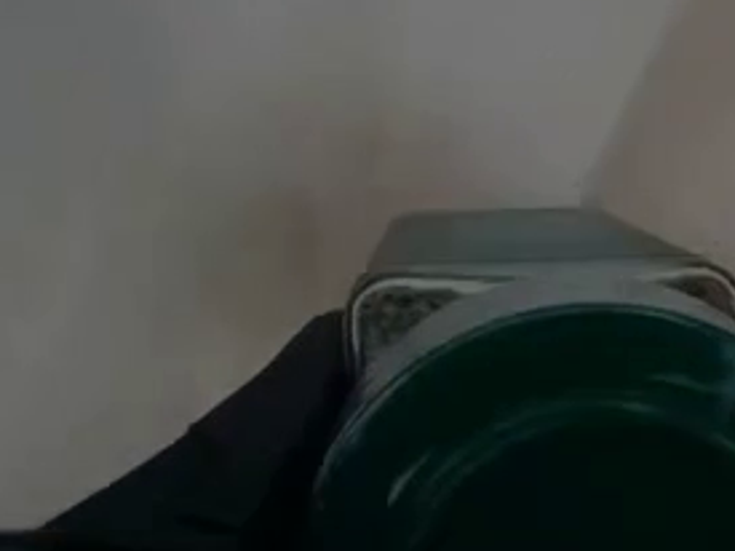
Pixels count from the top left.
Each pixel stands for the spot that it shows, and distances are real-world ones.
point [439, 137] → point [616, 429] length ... 11.9 centimetres
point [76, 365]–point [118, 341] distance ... 1.0 centimetres
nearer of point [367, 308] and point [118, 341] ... point [367, 308]
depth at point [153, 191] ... 18.5 centimetres
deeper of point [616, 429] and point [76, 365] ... point [76, 365]
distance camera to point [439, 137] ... 18.1 centimetres
